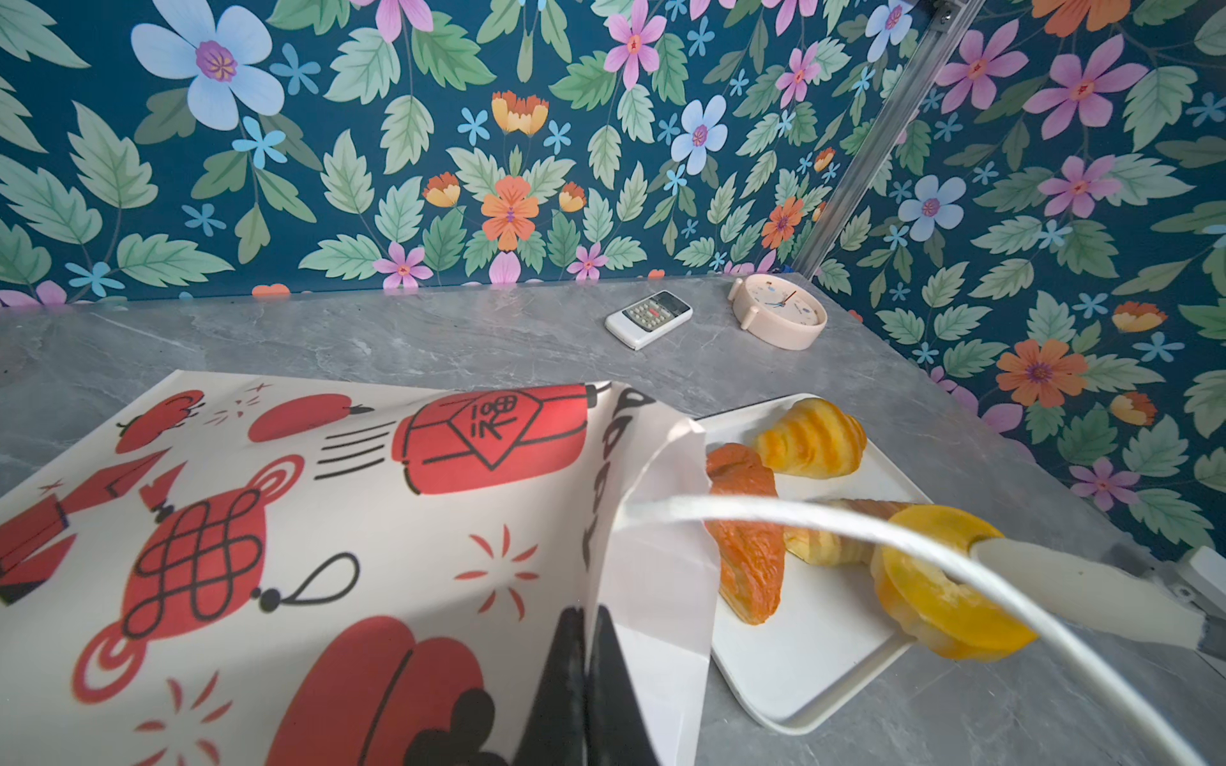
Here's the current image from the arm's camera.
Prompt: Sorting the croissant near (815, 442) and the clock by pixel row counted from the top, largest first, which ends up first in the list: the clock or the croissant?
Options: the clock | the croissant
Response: the croissant

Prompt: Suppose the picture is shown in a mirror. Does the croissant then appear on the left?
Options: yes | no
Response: yes

